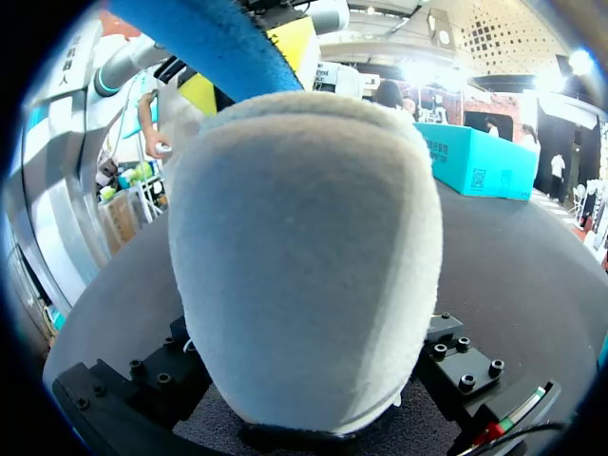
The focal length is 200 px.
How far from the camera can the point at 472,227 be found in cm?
22.2

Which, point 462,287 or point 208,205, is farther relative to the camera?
point 462,287

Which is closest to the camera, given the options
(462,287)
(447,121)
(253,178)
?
(253,178)

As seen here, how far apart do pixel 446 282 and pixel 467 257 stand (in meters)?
0.06

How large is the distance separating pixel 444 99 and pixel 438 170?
220.25 inches

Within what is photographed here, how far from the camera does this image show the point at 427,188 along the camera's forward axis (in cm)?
4.2

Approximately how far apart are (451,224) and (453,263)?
9.2 centimetres

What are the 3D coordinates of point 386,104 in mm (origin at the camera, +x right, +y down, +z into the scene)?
(430, -814, 1009)

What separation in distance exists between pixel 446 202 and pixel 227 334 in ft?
1.20

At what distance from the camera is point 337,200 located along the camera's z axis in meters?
0.04

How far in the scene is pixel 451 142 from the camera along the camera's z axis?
0.33 m

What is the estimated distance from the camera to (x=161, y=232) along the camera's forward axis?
265 millimetres

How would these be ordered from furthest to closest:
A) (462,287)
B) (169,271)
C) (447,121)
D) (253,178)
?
(447,121)
(169,271)
(462,287)
(253,178)

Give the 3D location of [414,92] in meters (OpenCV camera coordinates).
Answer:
(2.548, -3.706, 3.818)

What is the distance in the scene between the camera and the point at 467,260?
16.7 centimetres

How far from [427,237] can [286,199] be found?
3.3 cm

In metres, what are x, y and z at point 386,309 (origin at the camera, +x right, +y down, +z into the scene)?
(0.015, 0.016, 0.039)

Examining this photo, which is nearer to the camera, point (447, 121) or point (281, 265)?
point (281, 265)

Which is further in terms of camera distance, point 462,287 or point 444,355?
point 462,287

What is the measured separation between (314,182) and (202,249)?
27 mm

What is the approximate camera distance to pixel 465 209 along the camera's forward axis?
273 mm

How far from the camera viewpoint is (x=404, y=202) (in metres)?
0.04

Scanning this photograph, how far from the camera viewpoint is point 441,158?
386 mm
